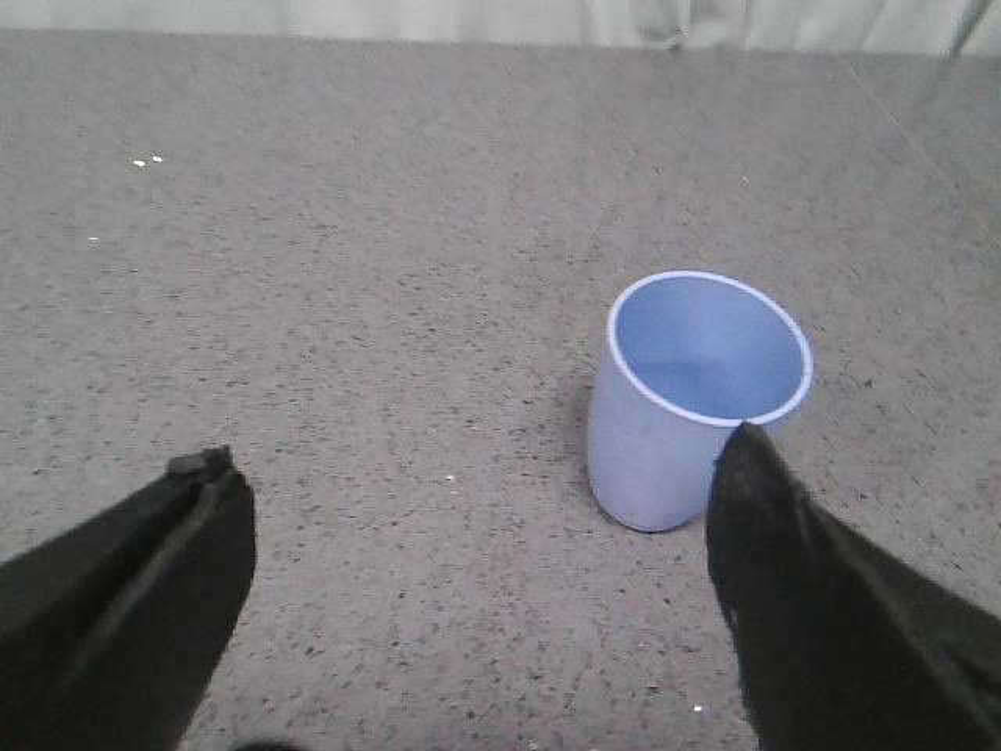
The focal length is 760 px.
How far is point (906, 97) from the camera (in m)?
0.66
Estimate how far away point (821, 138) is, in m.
0.61
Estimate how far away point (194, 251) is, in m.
0.46
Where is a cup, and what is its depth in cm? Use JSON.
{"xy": [704, 359], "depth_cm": 34.6}
